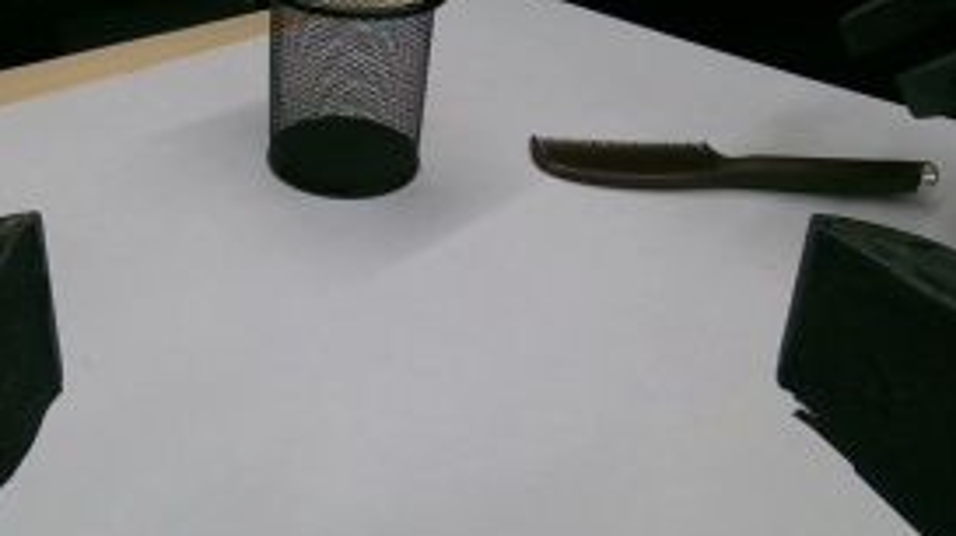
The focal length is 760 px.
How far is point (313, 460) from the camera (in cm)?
25.2
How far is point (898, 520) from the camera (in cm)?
24.6
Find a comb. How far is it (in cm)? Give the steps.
Location: (677, 166)
Edge pixels: (533, 160), (935, 178)
Apparent size = sqrt((935 - 533)^2 + (178 - 160)^2) = 402 px
True size ≈ 22.6 cm
Depth = focal length * true size / apparent size = 760 * 22.6 / 402 = 42.7 cm
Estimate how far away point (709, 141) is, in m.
0.473
